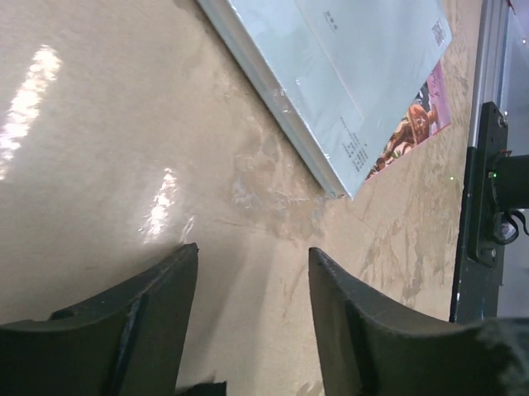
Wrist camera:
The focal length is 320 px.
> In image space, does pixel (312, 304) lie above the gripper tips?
no
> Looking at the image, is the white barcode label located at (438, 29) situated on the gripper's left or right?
right
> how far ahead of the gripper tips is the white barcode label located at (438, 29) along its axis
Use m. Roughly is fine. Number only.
0.21
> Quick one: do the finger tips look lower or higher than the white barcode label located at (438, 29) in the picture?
lower
